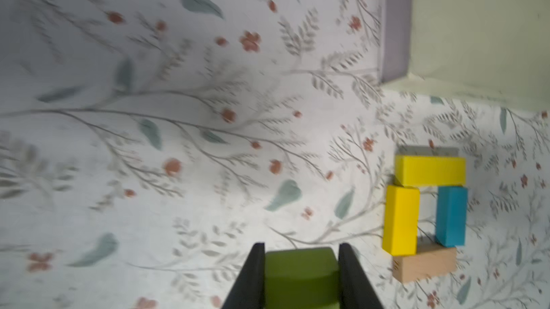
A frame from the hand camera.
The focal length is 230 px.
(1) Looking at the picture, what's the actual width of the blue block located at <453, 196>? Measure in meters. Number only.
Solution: 0.033
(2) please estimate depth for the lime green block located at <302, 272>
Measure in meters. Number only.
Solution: 0.084
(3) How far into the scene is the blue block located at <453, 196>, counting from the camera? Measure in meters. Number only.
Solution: 0.245
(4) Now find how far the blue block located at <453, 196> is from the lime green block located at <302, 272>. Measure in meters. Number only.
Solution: 0.231
